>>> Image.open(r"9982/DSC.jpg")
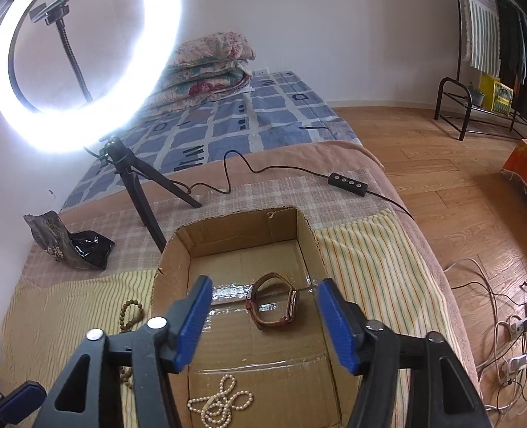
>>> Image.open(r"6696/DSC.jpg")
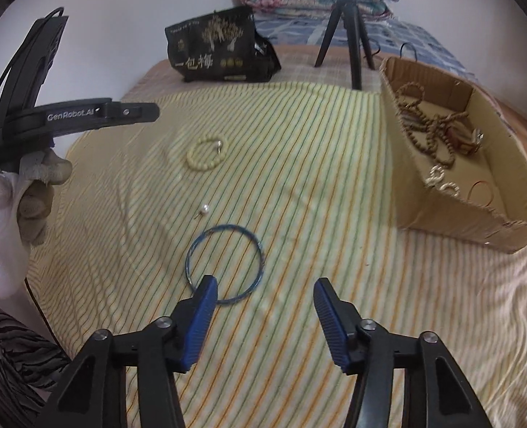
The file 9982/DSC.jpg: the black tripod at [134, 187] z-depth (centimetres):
26.5
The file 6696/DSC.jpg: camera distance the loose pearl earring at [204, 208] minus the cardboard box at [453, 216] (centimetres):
9.2
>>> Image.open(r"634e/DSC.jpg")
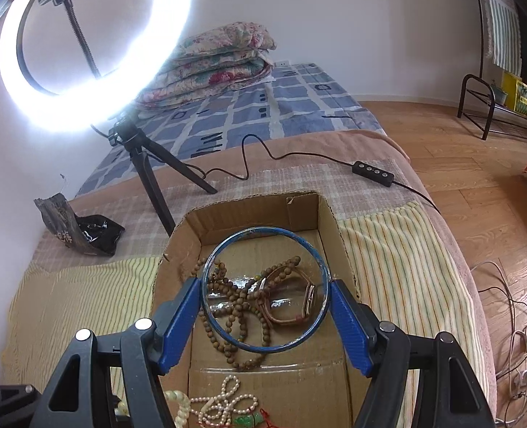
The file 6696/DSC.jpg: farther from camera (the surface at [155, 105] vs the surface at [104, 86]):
surface at [104, 86]
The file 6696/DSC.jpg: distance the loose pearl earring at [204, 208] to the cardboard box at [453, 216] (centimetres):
21.4
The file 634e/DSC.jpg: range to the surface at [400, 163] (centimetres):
34.5
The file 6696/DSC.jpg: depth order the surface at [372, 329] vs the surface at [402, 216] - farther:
surface at [402, 216]
